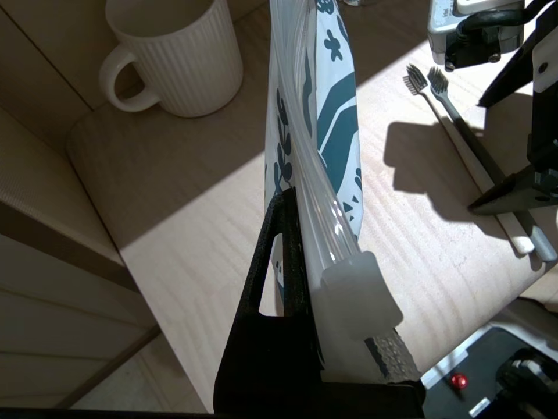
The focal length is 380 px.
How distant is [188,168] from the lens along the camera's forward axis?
335 millimetres

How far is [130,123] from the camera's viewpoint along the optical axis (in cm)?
36.3

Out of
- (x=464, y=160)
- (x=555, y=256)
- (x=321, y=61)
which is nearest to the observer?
(x=321, y=61)

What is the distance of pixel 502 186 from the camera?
25.5cm

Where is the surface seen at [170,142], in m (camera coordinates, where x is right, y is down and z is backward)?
(-0.101, -0.062, -0.348)

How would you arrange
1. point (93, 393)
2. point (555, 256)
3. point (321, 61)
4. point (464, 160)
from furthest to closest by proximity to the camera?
point (93, 393) → point (464, 160) → point (555, 256) → point (321, 61)

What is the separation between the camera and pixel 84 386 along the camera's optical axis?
0.886 metres

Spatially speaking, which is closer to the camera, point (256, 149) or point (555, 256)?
point (555, 256)

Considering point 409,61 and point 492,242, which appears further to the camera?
point 409,61

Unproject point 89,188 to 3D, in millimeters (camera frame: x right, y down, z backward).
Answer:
(-173, -19, -339)

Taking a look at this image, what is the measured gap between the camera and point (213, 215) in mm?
314

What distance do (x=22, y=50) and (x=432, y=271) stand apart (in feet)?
1.187

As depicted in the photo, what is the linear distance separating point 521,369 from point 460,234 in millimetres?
636

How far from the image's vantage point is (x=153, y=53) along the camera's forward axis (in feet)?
0.914

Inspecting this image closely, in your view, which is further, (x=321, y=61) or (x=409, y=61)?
(x=409, y=61)

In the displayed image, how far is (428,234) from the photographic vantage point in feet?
0.943

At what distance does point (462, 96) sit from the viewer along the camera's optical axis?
13.00 inches

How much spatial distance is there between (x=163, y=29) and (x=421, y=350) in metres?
0.322

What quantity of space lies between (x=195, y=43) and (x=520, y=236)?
10.86 inches

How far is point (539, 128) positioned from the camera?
0.691 feet

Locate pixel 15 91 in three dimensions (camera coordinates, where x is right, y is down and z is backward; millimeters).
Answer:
(-218, -98, -305)

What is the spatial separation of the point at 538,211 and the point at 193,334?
0.272 meters

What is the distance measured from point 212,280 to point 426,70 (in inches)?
10.41
